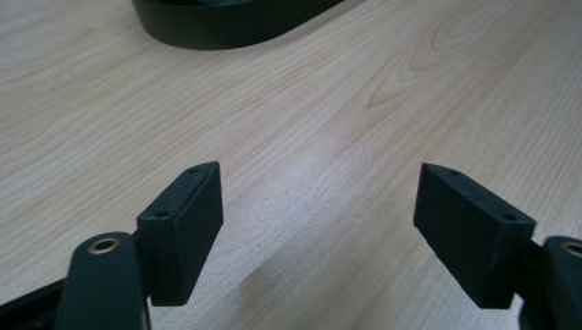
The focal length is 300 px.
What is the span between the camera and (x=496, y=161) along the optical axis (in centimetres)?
14.7

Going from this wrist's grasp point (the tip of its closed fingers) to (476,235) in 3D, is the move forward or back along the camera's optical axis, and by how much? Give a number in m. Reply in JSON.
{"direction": "back", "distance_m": 0.043}

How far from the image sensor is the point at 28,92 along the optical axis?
0.19 meters

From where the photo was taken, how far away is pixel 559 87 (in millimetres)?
177

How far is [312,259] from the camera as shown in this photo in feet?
0.40

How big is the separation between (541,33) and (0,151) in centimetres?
35.2

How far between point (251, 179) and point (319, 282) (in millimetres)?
58

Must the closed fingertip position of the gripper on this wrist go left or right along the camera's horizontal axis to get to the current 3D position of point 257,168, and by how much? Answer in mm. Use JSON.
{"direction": "left", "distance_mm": 27}

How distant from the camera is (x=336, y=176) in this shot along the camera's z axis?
0.477 feet

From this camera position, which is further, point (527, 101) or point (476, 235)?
point (527, 101)

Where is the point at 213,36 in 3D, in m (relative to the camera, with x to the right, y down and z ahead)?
(-0.054, -0.090, 0.207)

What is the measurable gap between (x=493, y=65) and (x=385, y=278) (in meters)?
0.16

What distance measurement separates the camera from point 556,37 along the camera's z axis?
207 mm

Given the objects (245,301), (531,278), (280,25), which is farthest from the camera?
(280,25)

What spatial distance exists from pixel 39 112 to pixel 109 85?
1.67 inches

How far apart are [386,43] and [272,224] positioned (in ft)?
0.52

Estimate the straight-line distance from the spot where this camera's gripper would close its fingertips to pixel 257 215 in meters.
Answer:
0.04

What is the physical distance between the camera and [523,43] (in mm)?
205

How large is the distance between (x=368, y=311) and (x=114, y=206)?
4.77 inches

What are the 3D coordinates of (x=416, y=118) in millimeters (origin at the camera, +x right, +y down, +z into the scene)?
(70, -26, 166)

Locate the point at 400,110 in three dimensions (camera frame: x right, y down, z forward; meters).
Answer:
(0.063, -0.031, 0.171)

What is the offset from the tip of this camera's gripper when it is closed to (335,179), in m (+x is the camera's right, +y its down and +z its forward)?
(0.012, -0.001, 0.031)

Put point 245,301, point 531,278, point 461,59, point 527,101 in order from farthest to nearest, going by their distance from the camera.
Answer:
point 461,59 → point 527,101 → point 245,301 → point 531,278

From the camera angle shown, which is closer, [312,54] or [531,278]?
[531,278]

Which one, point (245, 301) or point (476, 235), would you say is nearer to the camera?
point (476, 235)

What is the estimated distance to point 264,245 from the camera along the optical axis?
0.13 m

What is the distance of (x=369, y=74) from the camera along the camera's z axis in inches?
7.54
